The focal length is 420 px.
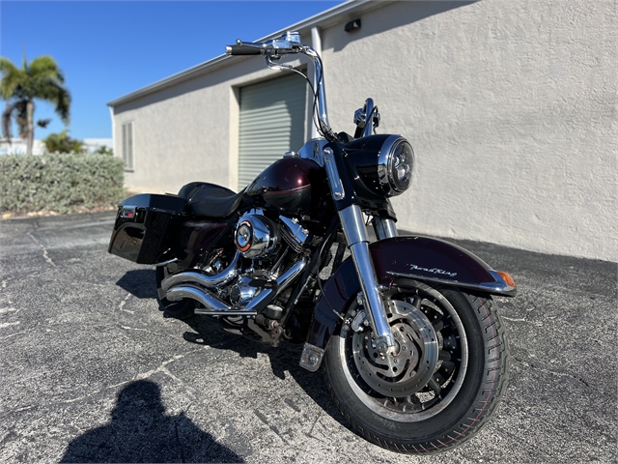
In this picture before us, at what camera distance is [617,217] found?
5094 millimetres

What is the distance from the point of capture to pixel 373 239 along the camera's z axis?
2932 millimetres

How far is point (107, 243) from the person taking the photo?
665cm

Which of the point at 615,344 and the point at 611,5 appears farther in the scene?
the point at 611,5

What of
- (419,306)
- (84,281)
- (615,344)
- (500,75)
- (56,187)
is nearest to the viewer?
(419,306)

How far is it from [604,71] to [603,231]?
194 cm

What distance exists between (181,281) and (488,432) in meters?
2.04

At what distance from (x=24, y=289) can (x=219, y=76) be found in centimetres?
879

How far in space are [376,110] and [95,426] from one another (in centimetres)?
225

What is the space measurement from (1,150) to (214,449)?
45.2 feet

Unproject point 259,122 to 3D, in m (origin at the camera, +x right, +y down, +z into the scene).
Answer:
(-1.26, -2.77, 10.62)

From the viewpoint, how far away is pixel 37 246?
634 centimetres

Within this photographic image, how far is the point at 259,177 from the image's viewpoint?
7.83ft

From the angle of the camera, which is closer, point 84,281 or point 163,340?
point 163,340

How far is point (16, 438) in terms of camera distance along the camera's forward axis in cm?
202

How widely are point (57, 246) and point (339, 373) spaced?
5750mm

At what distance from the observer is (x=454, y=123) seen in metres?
6.53

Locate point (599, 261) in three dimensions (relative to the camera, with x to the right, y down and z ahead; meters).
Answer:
(3.63, 0.37, 5.27)

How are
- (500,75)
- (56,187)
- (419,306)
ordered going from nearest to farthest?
(419,306) → (500,75) → (56,187)

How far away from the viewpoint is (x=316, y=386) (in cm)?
254

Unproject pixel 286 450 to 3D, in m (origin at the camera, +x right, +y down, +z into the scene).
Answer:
(-0.11, 1.02, 1.97)

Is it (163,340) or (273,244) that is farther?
(163,340)

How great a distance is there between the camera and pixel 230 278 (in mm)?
2635
